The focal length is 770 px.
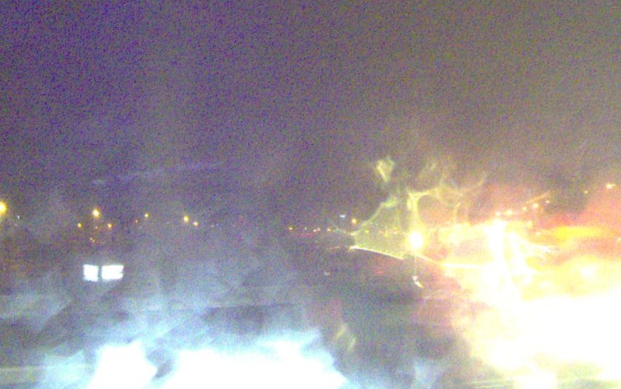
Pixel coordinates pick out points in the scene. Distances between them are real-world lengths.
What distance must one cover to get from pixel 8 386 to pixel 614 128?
12.7 m

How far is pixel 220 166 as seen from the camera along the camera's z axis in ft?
61.1

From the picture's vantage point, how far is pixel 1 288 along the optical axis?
10580 mm

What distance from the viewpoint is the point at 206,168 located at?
60.6 ft

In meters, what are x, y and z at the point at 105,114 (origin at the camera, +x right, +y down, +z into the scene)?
(-4.68, -1.77, 17.21)

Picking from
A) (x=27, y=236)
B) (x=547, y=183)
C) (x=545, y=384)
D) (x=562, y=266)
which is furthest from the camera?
(x=547, y=183)

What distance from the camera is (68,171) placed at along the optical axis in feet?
53.3

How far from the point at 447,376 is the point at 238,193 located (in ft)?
45.0

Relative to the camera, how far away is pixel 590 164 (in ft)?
77.7

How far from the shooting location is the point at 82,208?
657 inches

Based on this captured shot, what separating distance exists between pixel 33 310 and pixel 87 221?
22.9ft

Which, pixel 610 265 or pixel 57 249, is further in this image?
pixel 610 265

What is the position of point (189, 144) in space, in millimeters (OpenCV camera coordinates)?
(-1096, -430, 6843)

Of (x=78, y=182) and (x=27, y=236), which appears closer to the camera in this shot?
(x=78, y=182)

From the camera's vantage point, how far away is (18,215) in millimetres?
16771

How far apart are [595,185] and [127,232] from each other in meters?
12.9

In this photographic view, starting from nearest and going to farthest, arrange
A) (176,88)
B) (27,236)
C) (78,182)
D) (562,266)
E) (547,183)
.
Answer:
(176,88), (78,182), (27,236), (562,266), (547,183)

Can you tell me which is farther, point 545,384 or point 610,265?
point 610,265

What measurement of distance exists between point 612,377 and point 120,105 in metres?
14.7

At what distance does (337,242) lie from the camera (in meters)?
11.5

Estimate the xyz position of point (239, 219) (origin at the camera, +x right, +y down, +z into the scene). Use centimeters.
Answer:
(-174, 57, 1838)

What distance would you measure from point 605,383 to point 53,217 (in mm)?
15316

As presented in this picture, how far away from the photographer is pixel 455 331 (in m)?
5.83
